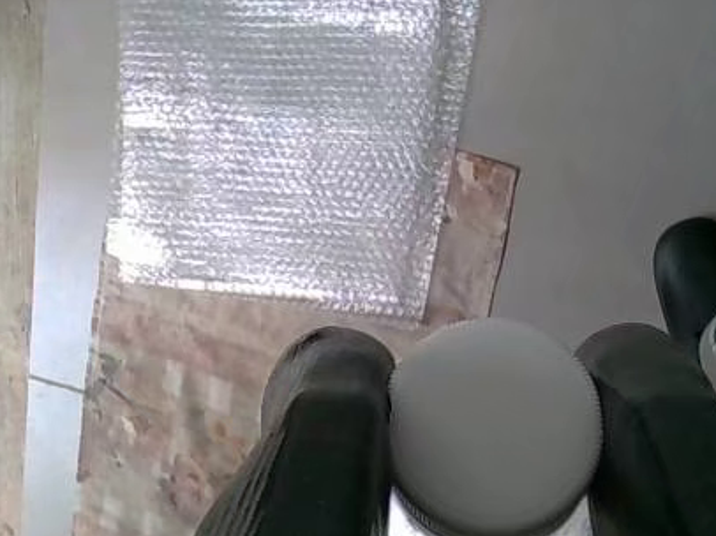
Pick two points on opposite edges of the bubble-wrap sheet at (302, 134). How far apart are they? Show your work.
Actual span ≈ 31.4 cm
Edges: (120, 112), (451, 153)
Apparent span = √((451 - 120)² + (153 - 112)²) = 334 px
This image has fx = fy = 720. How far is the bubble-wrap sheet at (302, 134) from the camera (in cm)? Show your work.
Distance = focal length · actual span / apparent span = 720 · 31.4 / 334 = 67.7 cm
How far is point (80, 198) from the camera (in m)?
0.699
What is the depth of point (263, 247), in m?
0.664
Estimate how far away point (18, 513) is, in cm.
88.1
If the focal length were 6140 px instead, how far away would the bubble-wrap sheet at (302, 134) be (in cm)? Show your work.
Distance = focal length · actual span / apparent span = 6140 · 31.4 / 334 = 577.2 cm
